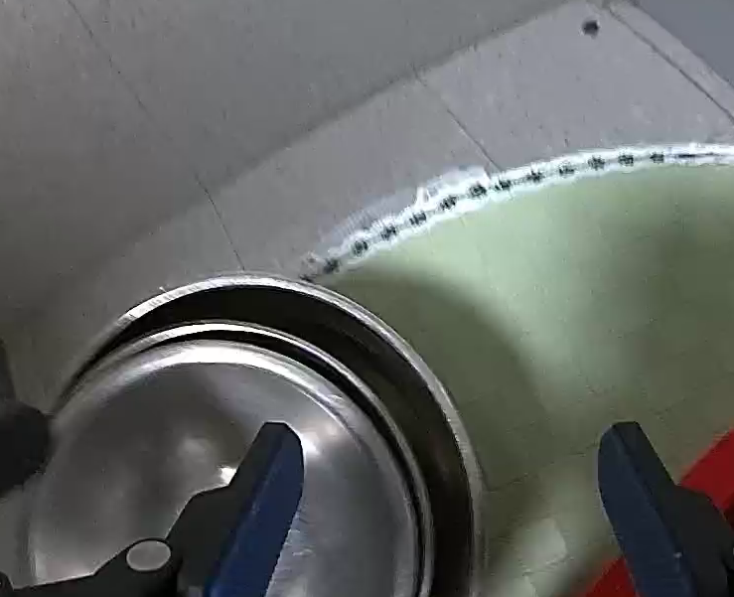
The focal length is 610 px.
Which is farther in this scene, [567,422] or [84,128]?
[84,128]

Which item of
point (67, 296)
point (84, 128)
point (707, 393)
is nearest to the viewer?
point (707, 393)

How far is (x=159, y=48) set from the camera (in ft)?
3.52

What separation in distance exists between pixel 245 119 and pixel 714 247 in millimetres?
1257

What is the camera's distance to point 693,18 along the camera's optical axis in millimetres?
1248

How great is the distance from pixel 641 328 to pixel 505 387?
2.28 inches

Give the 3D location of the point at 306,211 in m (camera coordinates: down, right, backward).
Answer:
(-0.198, -0.140, -1.383)

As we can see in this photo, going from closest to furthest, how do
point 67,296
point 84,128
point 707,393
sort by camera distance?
point 707,393 → point 84,128 → point 67,296

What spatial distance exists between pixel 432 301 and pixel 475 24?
138.6 cm

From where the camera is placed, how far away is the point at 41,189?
1.17 meters

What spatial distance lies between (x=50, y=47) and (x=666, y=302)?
1.10 meters

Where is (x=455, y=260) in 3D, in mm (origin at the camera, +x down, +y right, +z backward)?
(-15, 35, -244)

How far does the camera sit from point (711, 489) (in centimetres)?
11.8

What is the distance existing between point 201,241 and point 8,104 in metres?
0.58

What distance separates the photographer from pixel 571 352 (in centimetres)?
22.1

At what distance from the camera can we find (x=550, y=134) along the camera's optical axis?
1.33 metres

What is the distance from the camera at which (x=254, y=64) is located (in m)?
1.22

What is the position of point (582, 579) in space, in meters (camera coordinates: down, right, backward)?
(0.101, 0.073, -0.190)

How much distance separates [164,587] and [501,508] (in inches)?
6.10

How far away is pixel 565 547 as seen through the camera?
19.6cm

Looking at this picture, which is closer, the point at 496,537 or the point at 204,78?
the point at 496,537

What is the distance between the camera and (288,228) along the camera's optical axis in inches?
54.07
